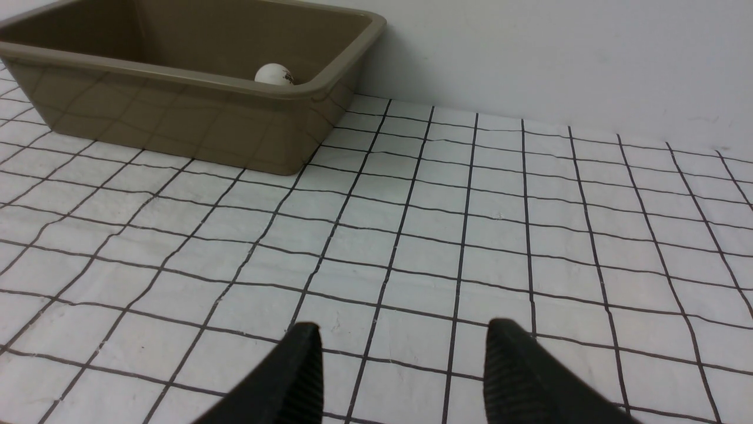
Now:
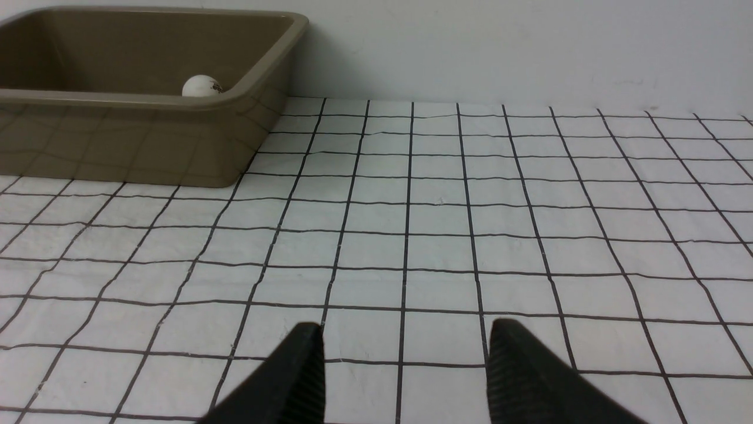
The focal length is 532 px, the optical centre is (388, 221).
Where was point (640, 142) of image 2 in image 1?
[709, 181]
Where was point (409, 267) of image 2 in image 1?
[464, 278]
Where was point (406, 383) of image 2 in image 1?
[454, 393]
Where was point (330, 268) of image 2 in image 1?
[385, 269]
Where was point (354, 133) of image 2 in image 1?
[416, 137]
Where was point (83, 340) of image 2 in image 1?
[143, 306]
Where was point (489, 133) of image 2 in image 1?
[553, 153]
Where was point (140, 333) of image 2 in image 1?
[199, 306]
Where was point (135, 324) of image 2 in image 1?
[194, 297]
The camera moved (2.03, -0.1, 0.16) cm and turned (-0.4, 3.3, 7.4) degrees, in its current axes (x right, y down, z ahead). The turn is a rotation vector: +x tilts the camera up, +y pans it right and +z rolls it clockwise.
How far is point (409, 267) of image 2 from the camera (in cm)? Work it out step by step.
Match in image 1: (464, 278)
Lens distortion: small
Without the rotation = (464, 278) rotated by (0.4, -3.3, -7.4) degrees = (439, 266)
Shift in x = 439 - 409 = 30 px
Pixels from centre = 439 - 388 = 51 px
Depth = (focal length * move right - pixels from centre * move ahead) / shift = (532 * 2.03 - 51 * 0.16) / 30 = (1079.96 - 8.16) / 30 = 1071.8 / 30 = 35.7 cm
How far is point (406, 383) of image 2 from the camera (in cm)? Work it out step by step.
Match in image 1: (454, 393)
Lens distortion: small
Without the rotation = (454, 393) rotated by (0.4, -3.3, -7.4) degrees = (444, 380)
Shift in x = 444 - 406 = 38 px
Pixels from centre = 444 - 388 = 56 px
Depth = (focal length * move right - pixels from centre * move ahead) / shift = (532 * 2.03 - 56 * 0.16) / 38 = (1079.96 - 8.96) / 38 = 1071 / 38 = 28.2 cm
